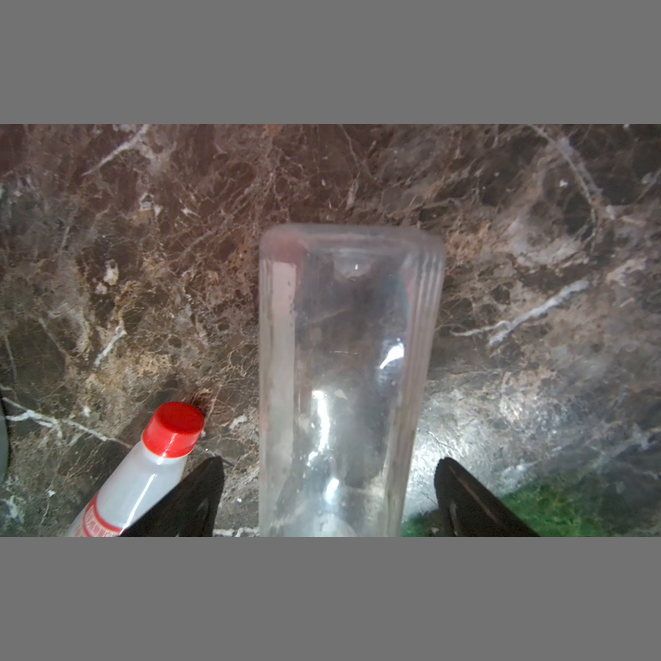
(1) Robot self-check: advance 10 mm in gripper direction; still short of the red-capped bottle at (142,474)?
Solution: yes
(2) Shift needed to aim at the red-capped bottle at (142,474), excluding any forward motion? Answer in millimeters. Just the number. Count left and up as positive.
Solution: [109, -42]
